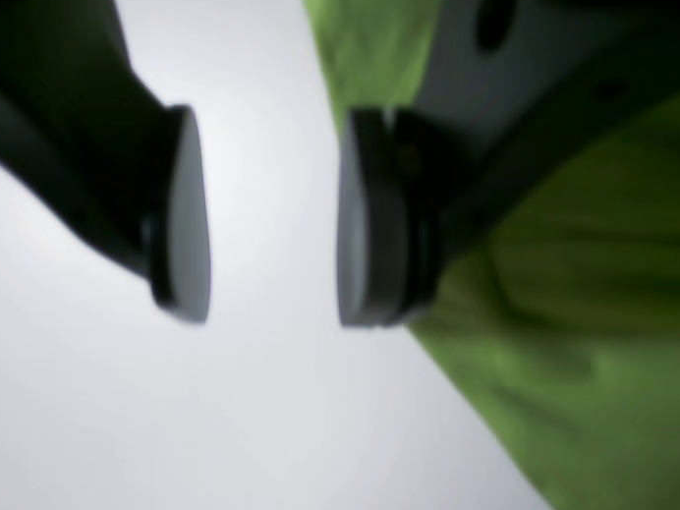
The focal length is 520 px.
Operator: Camera distance of the T-shirt at pixel [679, 374], in inches?
Robot: Around 6.2in.
Operator: Can you measure pixel [9, 389] to the T-shirt at pixel [679, 374], in inches?
Robot: Straight line: 9.1in.
Operator: At what distance from the camera does pixel [661, 305] appear, in inches?
Robot: The depth is 6.1in.
Operator: What is the depth value of pixel [83, 348], in inches?
Robot: Pixel [83, 348] sits about 7.6in away.
Operator: Which of these two is further from the camera: pixel [569, 253], pixel [81, 471]?
Robot: Pixel [81, 471] is deeper.
Operator: whats closer to the camera pixel [403, 352] or pixel [35, 330]
Robot: Pixel [403, 352].
Operator: Quick one: depth of pixel [9, 389], in inches?
Robot: 8.0in.
